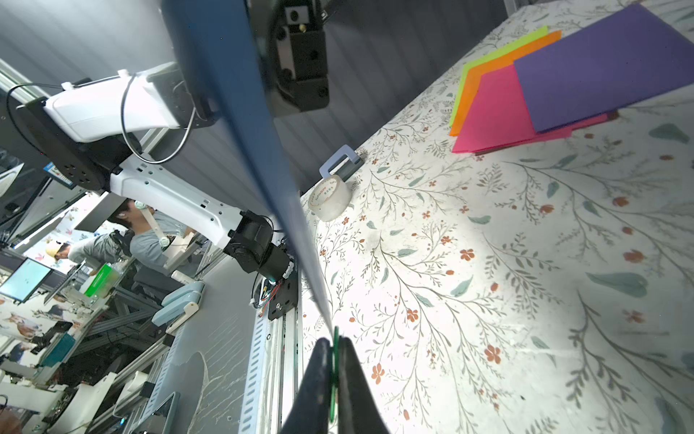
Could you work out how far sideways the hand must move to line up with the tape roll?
1.5 cm left
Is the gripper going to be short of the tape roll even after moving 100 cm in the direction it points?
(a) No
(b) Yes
a
